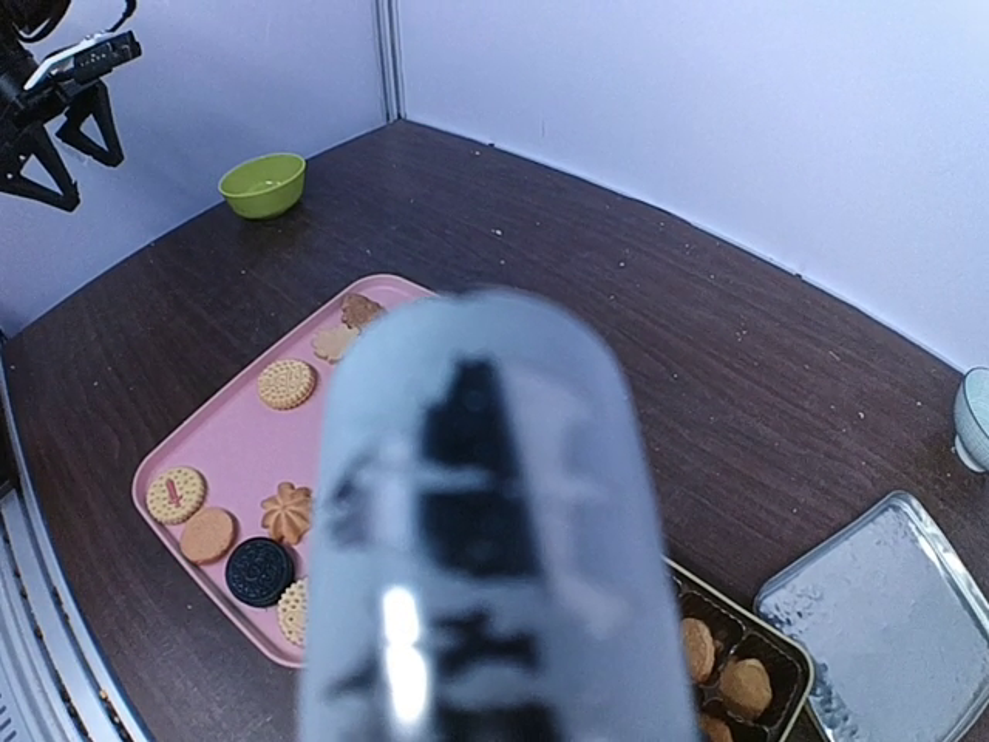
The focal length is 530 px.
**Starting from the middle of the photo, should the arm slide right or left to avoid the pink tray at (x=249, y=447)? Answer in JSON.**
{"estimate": "right"}

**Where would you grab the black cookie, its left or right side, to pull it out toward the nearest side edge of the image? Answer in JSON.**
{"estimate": "left"}

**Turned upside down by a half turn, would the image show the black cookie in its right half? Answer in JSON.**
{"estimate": "yes"}

